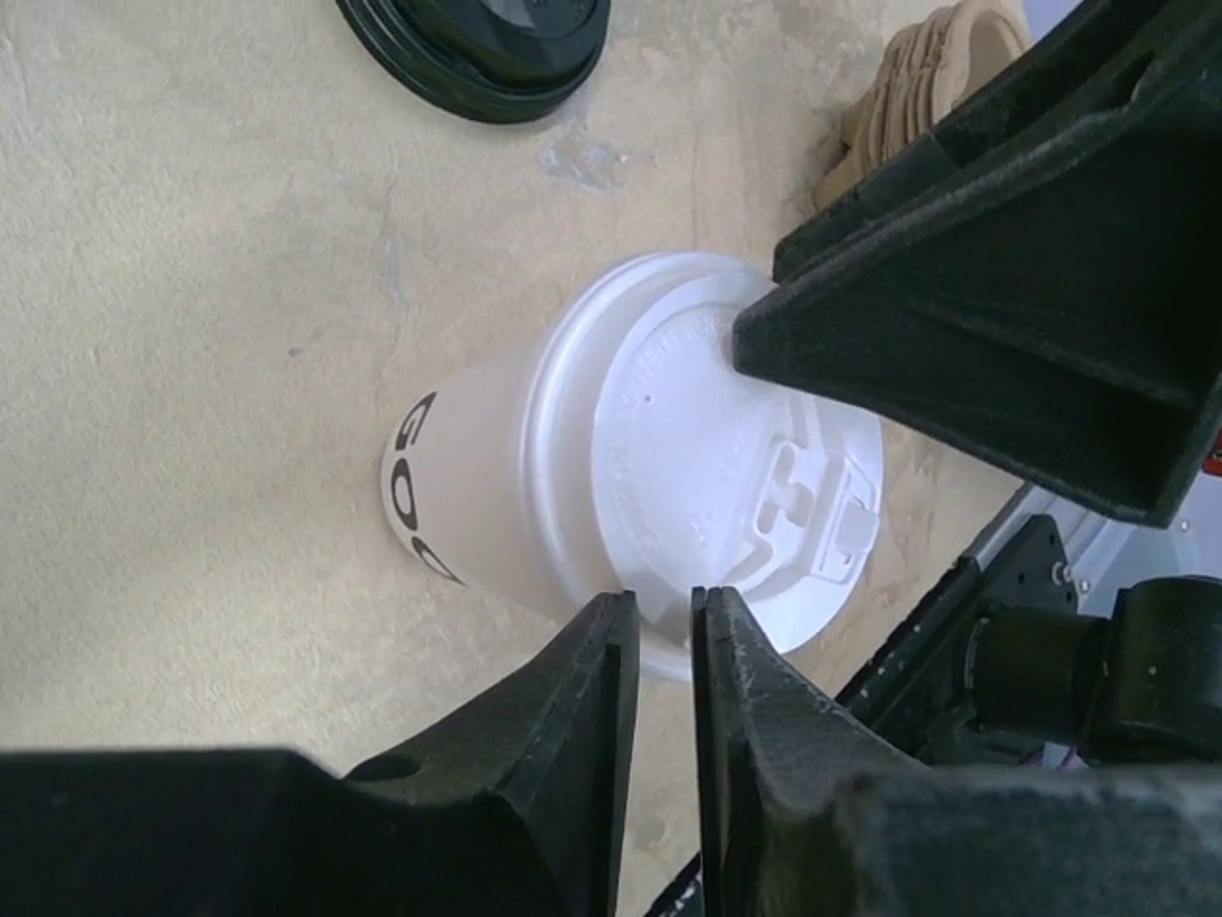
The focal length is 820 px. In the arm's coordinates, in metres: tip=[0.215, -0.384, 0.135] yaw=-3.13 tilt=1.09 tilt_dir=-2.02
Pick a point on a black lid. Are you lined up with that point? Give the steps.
Black lid: at (493, 58)
Spot straight below the gripper: (663, 604)
Gap right in the image ≈ 0.006 m (as if seen from straight overhead; perspective puts the point's pixel left of the landing spot)
Gap up in the image ≈ 0.149 m
Image right, in the arm's axes = (cos(yaw), sin(yaw)) = (cos(-3.13), sin(-3.13)) = (-1.000, -0.012)
Image up, in the arm's axes = (-sin(yaw), cos(yaw)) = (0.012, -1.000)
Move = gap right × image right + gap up × image up = 0.006 × (-1.000, -0.012) + 0.149 × (0.012, -1.000) = (-0.004, -0.149) m
Target = tip + move = (0.215, -0.384) + (-0.004, -0.149) = (0.211, -0.533) m
Length of the move = √((-0.004)² + (-0.149)²) = 0.149 m
Lined up (within 0.02 m)? 0.149 ≥ 0.02, so no
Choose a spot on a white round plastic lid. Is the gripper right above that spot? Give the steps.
White round plastic lid: at (736, 459)
Spot straight below the gripper: (663, 604)
Gap right in the image ≈ 0.015 m
Gap up in the image ≈ 0.027 m
Image right, in the arm's axes = (cos(yaw), sin(yaw)) = (cos(-3.13), sin(-3.13)) = (-1.000, -0.012)
Image up, in the arm's axes = (-sin(yaw), cos(yaw)) = (0.012, -1.000)
Move = gap right × image right + gap up × image up = 0.015 × (-1.000, -0.012) + 0.027 × (0.012, -1.000) = (-0.015, -0.027) m
Target = tip + move = (0.215, -0.384) + (-0.015, -0.027) = (0.200, -0.411) m
Length of the move = √((-0.015)² + (-0.027)²) = 0.031 m
Lined up (within 0.02 m)? 0.031 ≥ 0.02, so no
